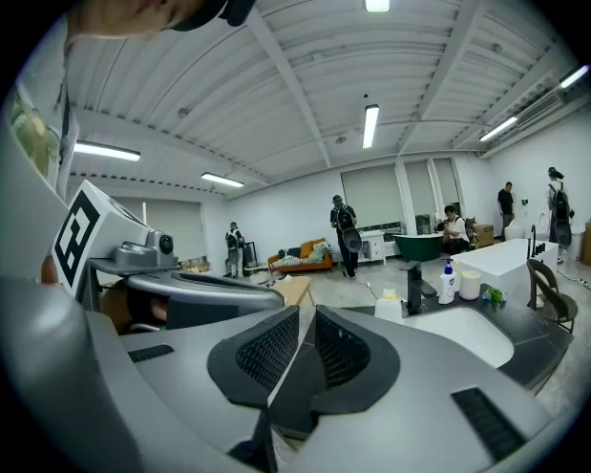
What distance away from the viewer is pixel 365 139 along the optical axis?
6.781 ft

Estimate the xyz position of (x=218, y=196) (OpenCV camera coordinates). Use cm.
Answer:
(-261.4, -135.0, 448.8)

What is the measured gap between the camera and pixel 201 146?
2.087m

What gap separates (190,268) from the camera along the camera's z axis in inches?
146.48

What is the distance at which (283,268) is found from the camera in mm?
3771

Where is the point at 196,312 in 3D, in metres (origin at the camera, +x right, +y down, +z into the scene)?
(-0.057, 0.044, 0.068)

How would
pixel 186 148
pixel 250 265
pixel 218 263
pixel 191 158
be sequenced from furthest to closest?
1. pixel 218 263
2. pixel 250 265
3. pixel 191 158
4. pixel 186 148

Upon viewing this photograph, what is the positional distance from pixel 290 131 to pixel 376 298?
3.022 metres

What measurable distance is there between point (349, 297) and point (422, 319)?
72.72 inches

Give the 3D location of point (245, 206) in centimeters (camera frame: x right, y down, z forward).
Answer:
(-160.0, -95.2, 449.0)

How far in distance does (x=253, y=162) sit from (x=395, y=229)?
3.991m

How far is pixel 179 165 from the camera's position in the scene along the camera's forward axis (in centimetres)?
242.4

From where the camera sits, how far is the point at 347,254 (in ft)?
8.422

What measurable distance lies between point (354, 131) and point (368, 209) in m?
2.033

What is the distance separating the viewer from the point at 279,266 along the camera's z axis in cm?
379.3

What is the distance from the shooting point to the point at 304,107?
1.495 m

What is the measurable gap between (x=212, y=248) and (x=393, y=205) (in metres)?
5.430

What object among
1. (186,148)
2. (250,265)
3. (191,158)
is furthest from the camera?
(250,265)

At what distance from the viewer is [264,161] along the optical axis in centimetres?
310.9

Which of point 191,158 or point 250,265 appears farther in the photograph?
point 250,265

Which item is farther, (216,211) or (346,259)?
(216,211)

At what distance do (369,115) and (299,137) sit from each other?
1315 mm

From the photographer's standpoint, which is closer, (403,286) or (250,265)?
(403,286)
